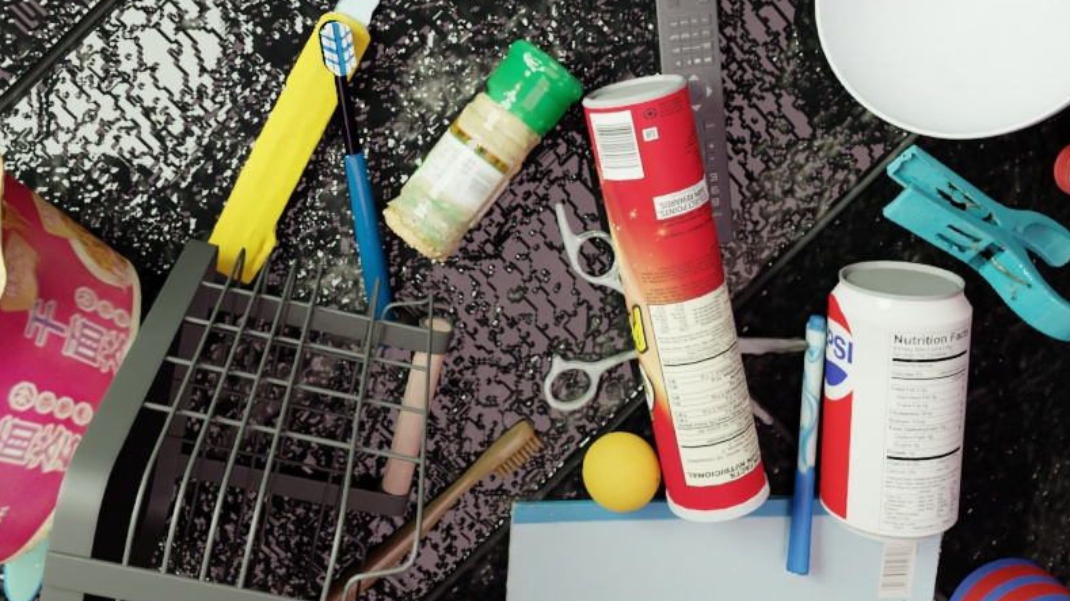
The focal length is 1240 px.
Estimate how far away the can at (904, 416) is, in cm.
65.0
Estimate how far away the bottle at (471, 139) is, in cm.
59.8
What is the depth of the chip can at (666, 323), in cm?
61.2
